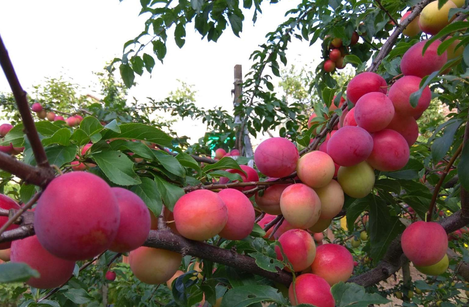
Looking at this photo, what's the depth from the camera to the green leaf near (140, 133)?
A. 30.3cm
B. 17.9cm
A
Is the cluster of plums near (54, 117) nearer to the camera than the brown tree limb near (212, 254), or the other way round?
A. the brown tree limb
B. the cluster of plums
A
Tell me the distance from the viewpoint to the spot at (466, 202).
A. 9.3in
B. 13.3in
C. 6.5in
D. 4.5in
B
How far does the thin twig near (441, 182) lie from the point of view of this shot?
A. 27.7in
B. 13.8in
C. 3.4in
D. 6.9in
B
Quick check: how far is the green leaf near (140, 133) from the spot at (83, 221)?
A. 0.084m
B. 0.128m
B
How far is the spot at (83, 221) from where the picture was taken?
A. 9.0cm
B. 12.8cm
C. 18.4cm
C
